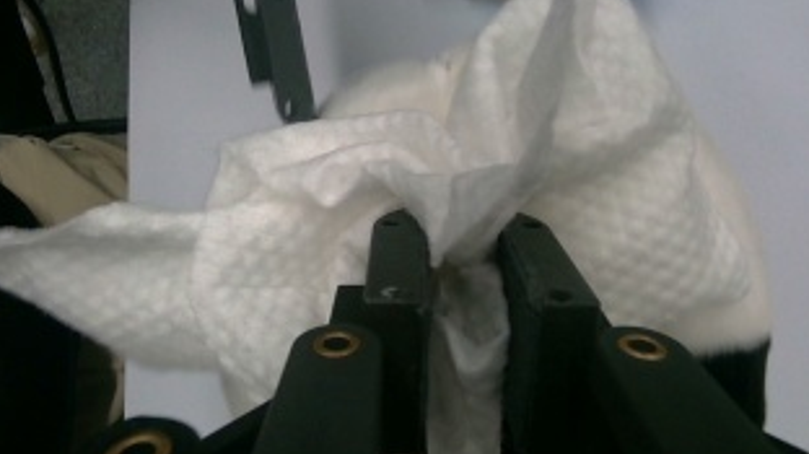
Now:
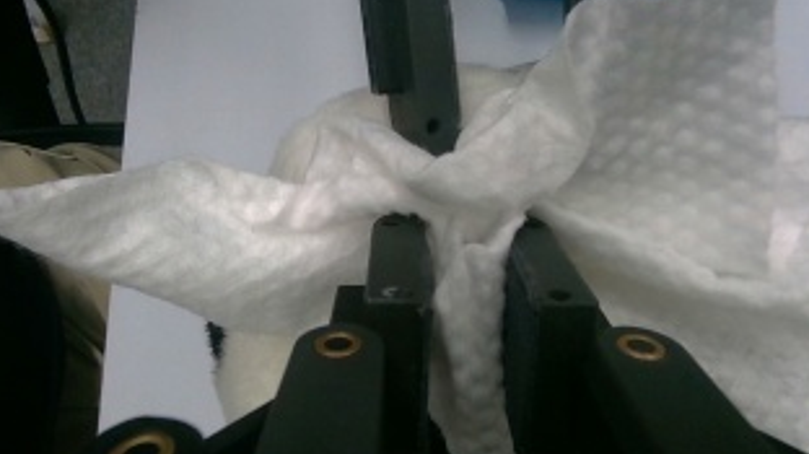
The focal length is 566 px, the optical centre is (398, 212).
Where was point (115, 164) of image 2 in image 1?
[119, 153]
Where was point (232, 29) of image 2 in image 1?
[218, 14]
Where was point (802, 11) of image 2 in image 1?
out of view
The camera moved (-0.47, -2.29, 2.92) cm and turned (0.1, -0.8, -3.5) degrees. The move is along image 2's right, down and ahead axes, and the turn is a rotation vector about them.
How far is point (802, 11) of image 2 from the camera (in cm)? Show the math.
In image 1: out of view, so can't triangulate
Depth by eye ~ 31.5 cm
